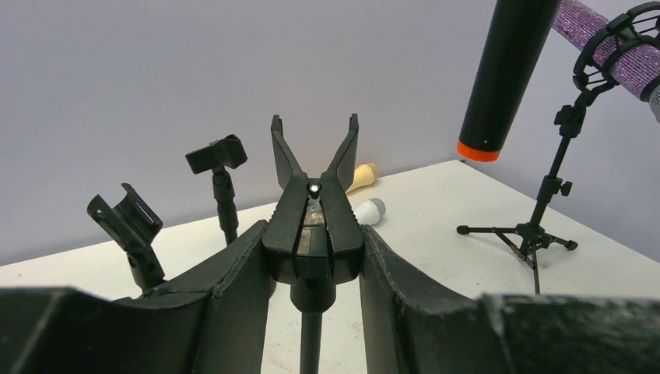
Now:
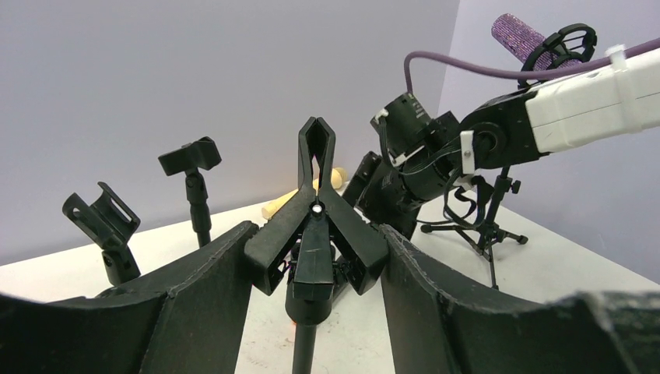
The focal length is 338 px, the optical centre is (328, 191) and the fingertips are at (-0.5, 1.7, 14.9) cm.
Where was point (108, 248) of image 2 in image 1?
[131, 250]
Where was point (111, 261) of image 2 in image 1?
[135, 262]
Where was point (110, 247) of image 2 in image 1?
[134, 249]
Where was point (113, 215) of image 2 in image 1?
[136, 216]
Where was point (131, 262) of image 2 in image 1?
[155, 263]
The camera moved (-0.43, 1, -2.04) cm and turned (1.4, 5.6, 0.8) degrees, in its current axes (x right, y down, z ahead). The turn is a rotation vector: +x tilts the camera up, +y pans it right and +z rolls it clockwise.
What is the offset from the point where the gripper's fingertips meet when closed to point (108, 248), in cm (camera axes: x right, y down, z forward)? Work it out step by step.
Same point in image 1: (131, 250)
Lens distortion: small
Without the rotation = (131, 250) rotated by (-1.4, -5.6, -0.8) degrees = (84, 266)
Parallax in x = 84 − 108 = -24 px
Pixels from centre = 84 − 328 = -244 px
Depth = (focal length × move right − pixels from centre × move ahead) ÷ parallax = (338 × (-0.43) − (-244) × (-2.04)) ÷ (-24) = (-145.34 − 497.76) ÷ (-24) = -643.1 ÷ (-24) = 26.8 cm
Right of the camera ≈ -17.6 cm
Down from the camera ≈ 4.6 cm
Offset = (right, down, depth) − fingertips = (-17.6, 4.6, 26.8) − (-0.5, 1.7, 14.9) = (-17.1, 2.9, 11.9) cm
Between the fingers? no
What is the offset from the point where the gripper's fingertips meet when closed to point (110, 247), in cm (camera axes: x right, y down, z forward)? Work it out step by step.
Same point in image 1: (134, 249)
Lens distortion: small
Without the rotation = (134, 249) rotated by (-1.4, -5.6, -0.8) degrees = (87, 265)
Parallax in x = 87 − 110 = -23 px
Pixels from centre = 87 − 328 = -241 px
Depth = (focal length × move right − pixels from centre × move ahead) ÷ parallax = (338 × (-0.43) − (-241) × (-2.04)) ÷ (-23) = (-145.34 − 491.64) ÷ (-23) = -636.98 ÷ (-23) = 27.7 cm
Right of the camera ≈ -18.0 cm
Down from the camera ≈ 4.7 cm
Offset = (right, down, depth) − fingertips = (-18.0, 4.7, 27.7) − (-0.5, 1.7, 14.9) = (-17.5, 3.0, 12.8) cm
Between the fingers? no
